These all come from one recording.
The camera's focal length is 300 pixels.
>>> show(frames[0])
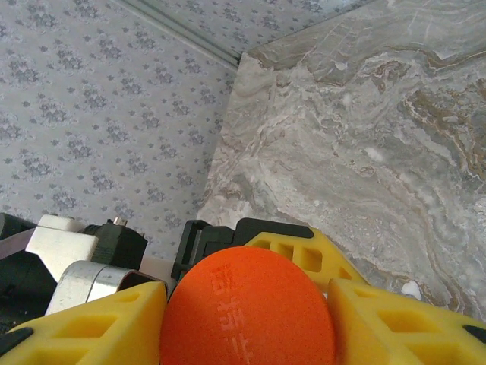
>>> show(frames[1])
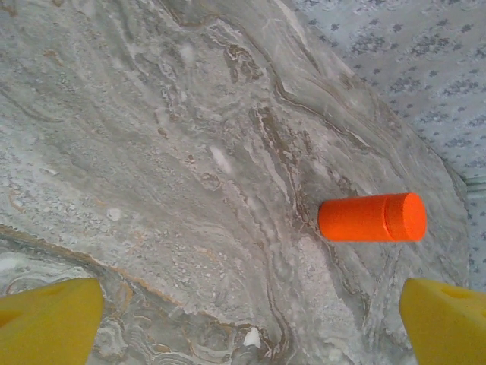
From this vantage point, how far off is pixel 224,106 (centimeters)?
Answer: About 31.4 centimetres.
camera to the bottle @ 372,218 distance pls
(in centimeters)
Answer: About 31.7 centimetres.
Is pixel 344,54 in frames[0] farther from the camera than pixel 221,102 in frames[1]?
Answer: Yes.
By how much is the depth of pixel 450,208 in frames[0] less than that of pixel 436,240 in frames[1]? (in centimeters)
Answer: 25.2 centimetres.
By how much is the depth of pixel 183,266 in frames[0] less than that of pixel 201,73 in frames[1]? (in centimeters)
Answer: 14.5 centimetres.
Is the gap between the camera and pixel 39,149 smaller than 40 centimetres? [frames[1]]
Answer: Yes.
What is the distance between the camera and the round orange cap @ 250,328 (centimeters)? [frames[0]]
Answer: About 7.6 centimetres.
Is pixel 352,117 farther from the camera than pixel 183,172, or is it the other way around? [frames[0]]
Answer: Pixel 183,172.
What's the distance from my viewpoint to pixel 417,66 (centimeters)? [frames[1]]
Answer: About 47.7 centimetres.
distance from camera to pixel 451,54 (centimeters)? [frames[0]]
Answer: About 36.3 centimetres.
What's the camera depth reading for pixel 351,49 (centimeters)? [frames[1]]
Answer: About 47.3 centimetres.
